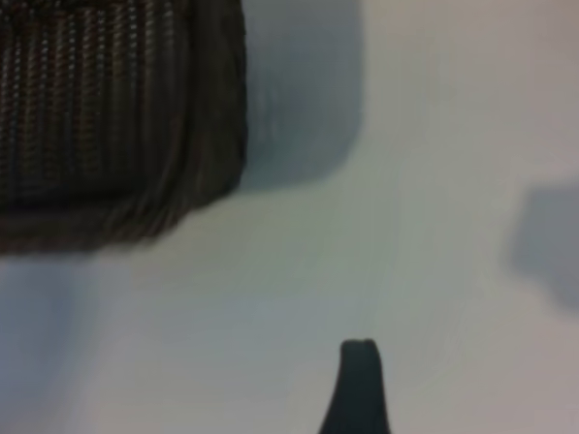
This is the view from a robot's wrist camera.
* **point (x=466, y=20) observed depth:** 34.5 cm
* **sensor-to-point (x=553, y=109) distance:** 30.9 cm
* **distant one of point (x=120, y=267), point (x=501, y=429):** Point (x=120, y=267)
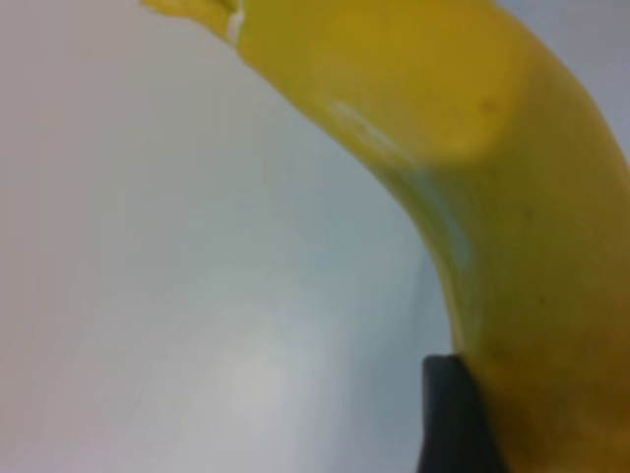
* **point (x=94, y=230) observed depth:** 23.2 cm
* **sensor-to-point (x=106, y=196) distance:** 23.0 cm
